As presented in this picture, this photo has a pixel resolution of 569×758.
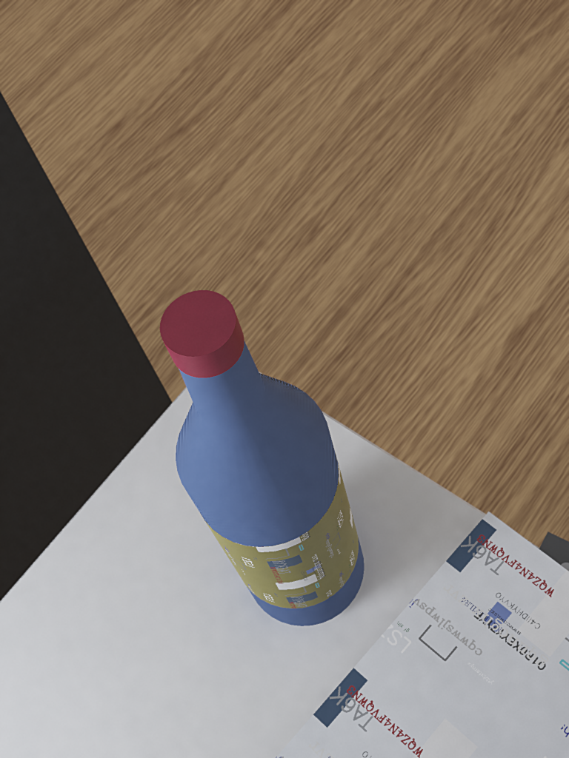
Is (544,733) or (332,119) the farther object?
(332,119)

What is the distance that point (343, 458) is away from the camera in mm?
683

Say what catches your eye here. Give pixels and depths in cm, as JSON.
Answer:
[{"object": "bottle", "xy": [261, 468], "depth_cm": 45.3}]

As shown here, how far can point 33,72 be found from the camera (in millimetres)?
2136

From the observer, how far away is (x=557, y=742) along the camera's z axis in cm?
56.5

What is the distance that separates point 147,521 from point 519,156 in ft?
4.450

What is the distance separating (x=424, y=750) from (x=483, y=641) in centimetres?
7.2

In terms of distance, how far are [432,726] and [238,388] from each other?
276mm

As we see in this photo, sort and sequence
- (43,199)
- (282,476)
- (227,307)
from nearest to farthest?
(227,307) → (282,476) → (43,199)

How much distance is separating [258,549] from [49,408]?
414 mm

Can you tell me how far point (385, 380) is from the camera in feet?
5.445

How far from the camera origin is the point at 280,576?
54.4 centimetres

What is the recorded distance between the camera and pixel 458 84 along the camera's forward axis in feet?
6.359

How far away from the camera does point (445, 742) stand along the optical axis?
0.574 metres

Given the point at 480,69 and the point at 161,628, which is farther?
the point at 480,69

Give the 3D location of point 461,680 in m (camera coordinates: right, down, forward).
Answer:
(0.103, 0.175, 0.589)

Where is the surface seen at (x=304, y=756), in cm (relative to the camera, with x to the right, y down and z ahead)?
(1.2, 21.7, 58.2)

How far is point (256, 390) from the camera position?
0.427 meters
